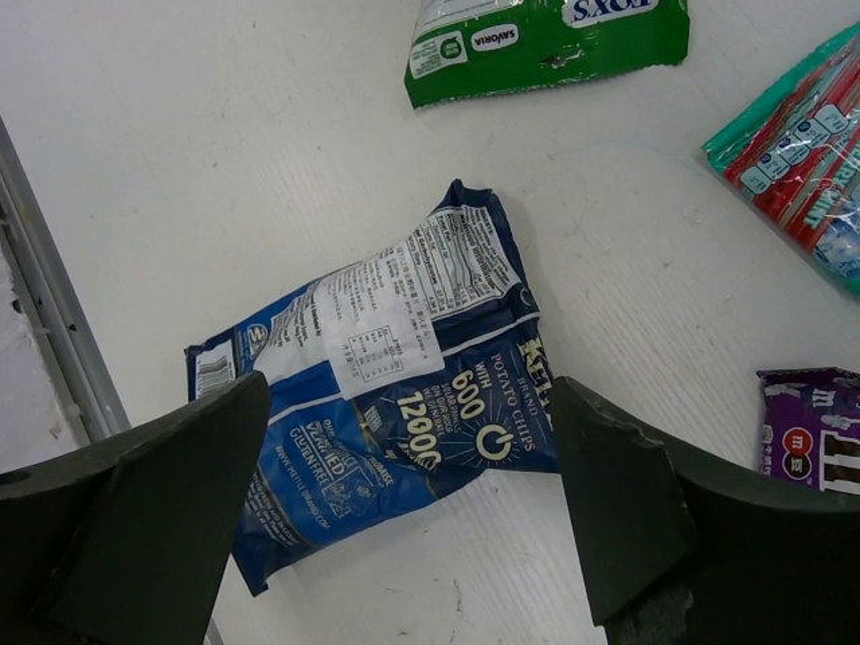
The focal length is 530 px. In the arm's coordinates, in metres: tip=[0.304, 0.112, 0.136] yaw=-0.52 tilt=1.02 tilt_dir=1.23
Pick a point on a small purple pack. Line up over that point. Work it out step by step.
Small purple pack: pixel (810, 440)
Spot straight below the gripper: (471, 388)
Offset right in the picture: about 0.135 m
Offset up in the picture: about -0.018 m
Picture right, in the arm's axes = (cos(yaw), sin(yaw)) = (cos(-0.52), sin(-0.52)) = (0.868, -0.497)
Picture up, in the arm's axes = (-sin(yaw), cos(yaw)) = (0.497, 0.868)
Move = offset right * picture right + offset up * picture up = 0.135 * (0.868, -0.497) + (-0.018) * (0.497, 0.868) = (0.108, -0.083) m
Target = tip + move = (0.304, 0.112) + (0.108, -0.083) = (0.412, 0.029) m
Distance to move = sqrt(0.108^2 + (-0.083)^2) = 0.136 m
Lined up already (within 0.02 m)? 0.136 >= 0.02, so no
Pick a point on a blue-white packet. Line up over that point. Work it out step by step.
Blue-white packet: pixel (405, 366)
Spot straight below the gripper: (471, 388)
Offset right in the picture: about -0.030 m
Offset up in the picture: about 0.010 m
Picture right, in the arm's axes = (cos(yaw), sin(yaw)) = (cos(-0.52), sin(-0.52)) = (0.868, -0.497)
Picture up, in the arm's axes = (-sin(yaw), cos(yaw)) = (0.497, 0.868)
Move = offset right * picture right + offset up * picture up = -0.030 * (0.868, -0.497) + 0.010 * (0.497, 0.868) = (-0.021, 0.024) m
Target = tip + move = (0.304, 0.112) + (-0.021, 0.024) = (0.283, 0.136) m
Distance to move = sqrt((-0.021)^2 + 0.024^2) = 0.032 m
Lined up already (within 0.02 m)? 0.032 >= 0.02, so no
